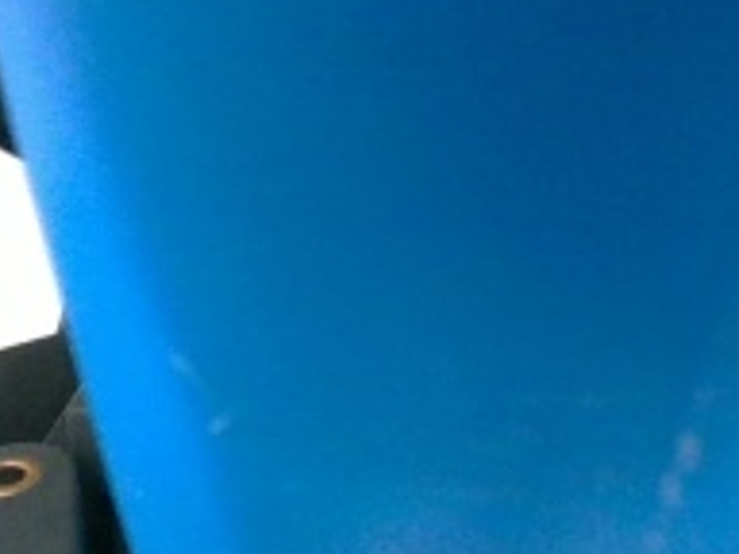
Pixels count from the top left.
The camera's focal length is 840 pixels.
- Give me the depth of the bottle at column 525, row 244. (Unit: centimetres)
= 4.1
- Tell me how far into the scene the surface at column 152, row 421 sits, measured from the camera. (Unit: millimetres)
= 52
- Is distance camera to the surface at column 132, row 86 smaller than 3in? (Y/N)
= Y
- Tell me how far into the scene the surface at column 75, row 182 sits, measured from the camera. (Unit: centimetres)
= 4.3
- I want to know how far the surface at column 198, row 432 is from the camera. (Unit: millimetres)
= 51
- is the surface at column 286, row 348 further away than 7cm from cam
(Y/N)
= N
